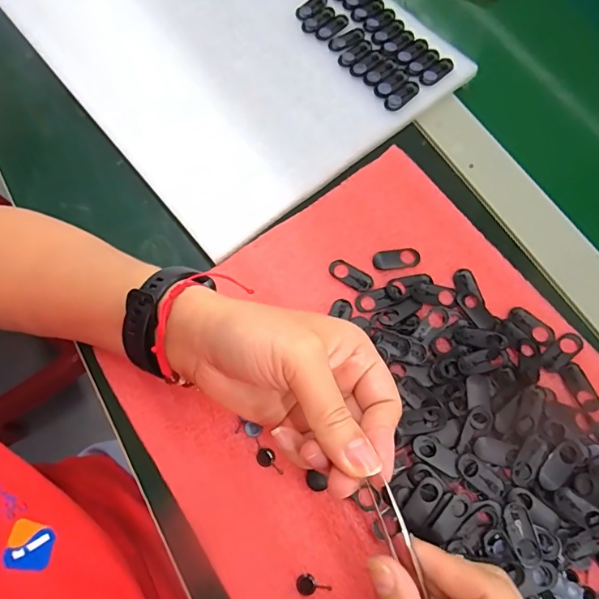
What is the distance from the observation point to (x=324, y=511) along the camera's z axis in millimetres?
269

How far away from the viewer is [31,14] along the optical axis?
427mm

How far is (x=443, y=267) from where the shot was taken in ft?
1.046

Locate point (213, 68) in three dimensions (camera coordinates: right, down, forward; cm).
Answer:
(-7.0, -18.8, 39.3)

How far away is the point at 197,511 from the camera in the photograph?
27.2cm

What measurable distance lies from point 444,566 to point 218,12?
44.6 cm

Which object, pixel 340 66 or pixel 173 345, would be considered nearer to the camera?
pixel 173 345

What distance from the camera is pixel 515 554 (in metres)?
0.248

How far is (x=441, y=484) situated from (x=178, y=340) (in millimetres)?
166

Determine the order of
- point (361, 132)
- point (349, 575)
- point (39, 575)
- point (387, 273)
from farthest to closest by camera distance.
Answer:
point (361, 132), point (387, 273), point (349, 575), point (39, 575)

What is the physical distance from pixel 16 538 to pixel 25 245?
0.542 feet

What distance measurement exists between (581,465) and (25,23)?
1.798 ft

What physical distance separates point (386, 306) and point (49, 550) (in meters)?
0.233

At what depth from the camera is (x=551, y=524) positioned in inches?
9.99

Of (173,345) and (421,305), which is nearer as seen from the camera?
(173,345)

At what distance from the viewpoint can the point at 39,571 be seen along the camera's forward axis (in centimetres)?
21.9

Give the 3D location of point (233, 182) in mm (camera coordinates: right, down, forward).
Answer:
(-49, -86, 350)

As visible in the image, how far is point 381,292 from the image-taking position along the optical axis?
31.4 cm

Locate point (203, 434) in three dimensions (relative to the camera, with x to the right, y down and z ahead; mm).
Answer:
(-59, 85, 289)

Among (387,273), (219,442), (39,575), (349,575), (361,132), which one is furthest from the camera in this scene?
(361,132)

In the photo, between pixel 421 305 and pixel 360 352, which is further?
pixel 421 305

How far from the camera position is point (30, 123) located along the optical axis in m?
0.399

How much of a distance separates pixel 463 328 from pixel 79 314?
23.2 cm
